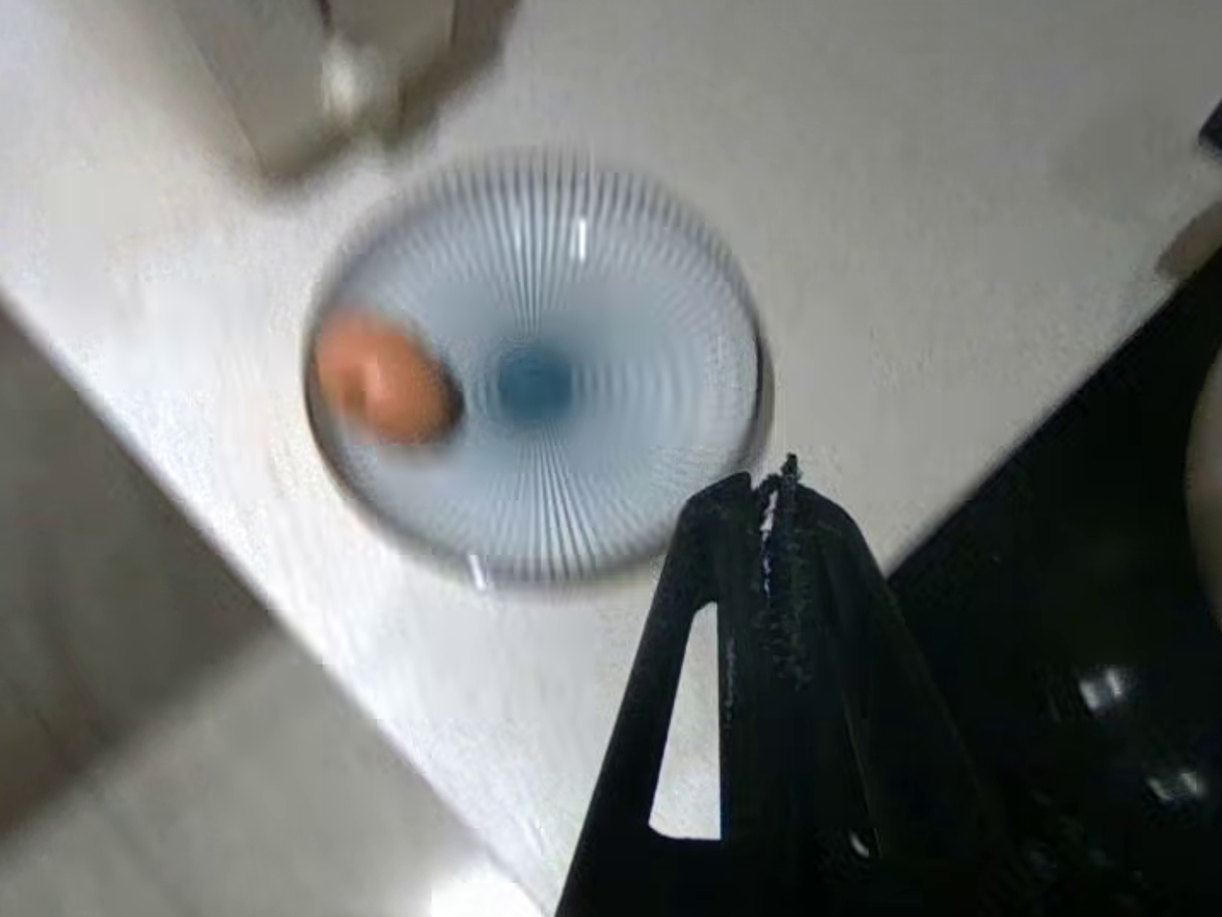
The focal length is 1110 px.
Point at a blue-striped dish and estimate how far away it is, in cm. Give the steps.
Position in the image: (548, 267)
Endpoints: (386, 524), (688, 208)
Size in the image = √((688 − 386)² + (524 − 208)²) = 437 px
True size ≈ 17.5 cm
Distance = focal length × true size / size in the image = 1110 × 17.5 / 437 = 44.5 cm
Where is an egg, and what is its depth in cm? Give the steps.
Position in the image: (381, 378)
Endpoints: (316, 343), (456, 421)
Size in the image = √((456 − 316)² + (421 − 343)²) = 160 px
True size ≈ 6.0 cm
Distance = focal length × true size / size in the image = 1110 × 6.0 / 160 = 41.6 cm
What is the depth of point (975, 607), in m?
0.433
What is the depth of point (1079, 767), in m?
0.416
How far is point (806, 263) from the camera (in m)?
0.481
